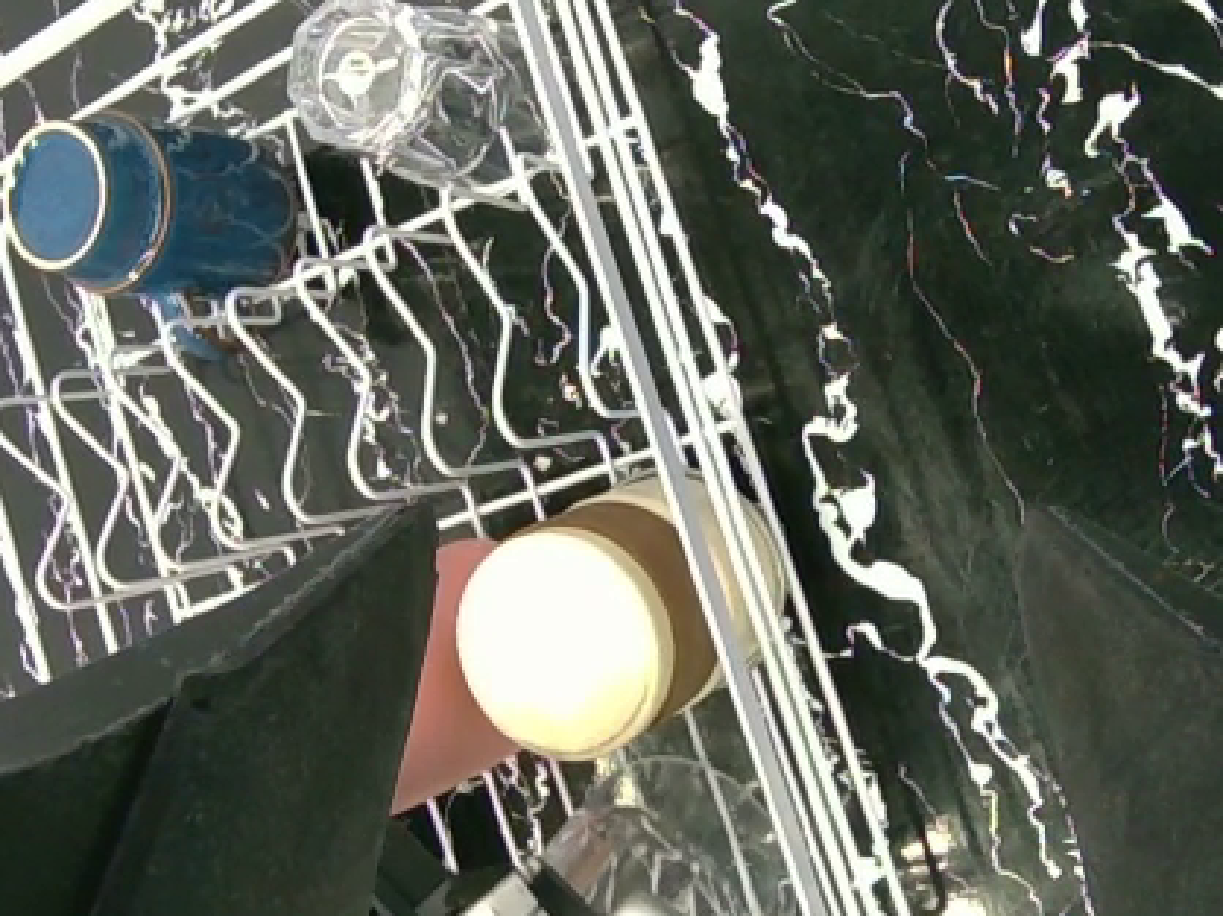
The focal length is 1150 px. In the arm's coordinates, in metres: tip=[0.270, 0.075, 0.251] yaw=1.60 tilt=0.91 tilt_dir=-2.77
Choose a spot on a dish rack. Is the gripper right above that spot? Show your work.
Dish rack: at (454, 361)
Going straight down, the gripper lands at: (1030, 421)
Error right in the image ≈ -0.220 m
Error up in the image ≈ 0.020 m
Image right, in the arm's axes = (cos(yaw), sin(yaw)) = (cos(1.60), sin(1.60)) = (-0.029, 1.000)
Image up, in the arm's axes = (-sin(yaw), cos(yaw)) = (-1.000, -0.029)
Move = error right × image right + error up × image up = -0.220 × (-0.029, 1.000) + 0.020 × (-1.000, -0.029) = (-0.014, -0.221) m
Goal = tip + move = (0.270, 0.075) + (-0.014, -0.221) = (0.256, -0.146) m
Distance to move = √((-0.014)² + (-0.221)²) = 0.221 m
Lined up (within 0.02 m)? 0.221 ≥ 0.02, so no
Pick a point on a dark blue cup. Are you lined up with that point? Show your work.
Dark blue cup: at (118, 200)
Going straight down, the gripper lands at: (1030, 421)
Error right in the image ≈ -0.276 m
Error up in the image ≈ 0.075 m
Image right, in the arm's axes = (cos(yaw), sin(yaw)) = (cos(1.60), sin(1.60)) = (-0.029, 1.000)
Image up, in the arm's axes = (-sin(yaw), cos(yaw)) = (-1.000, -0.029)
Move = error right × image right + error up × image up = -0.276 × (-0.029, 1.000) + 0.075 × (-1.000, -0.029) = (-0.067, -0.278) m
Goal = tip + move = (0.270, 0.075) + (-0.067, -0.278) = (0.203, -0.203) m
Distance to move = √((-0.067)² + (-0.278)²) = 0.286 m
Lined up (within 0.02 m)? 0.286 ≥ 0.02, so no
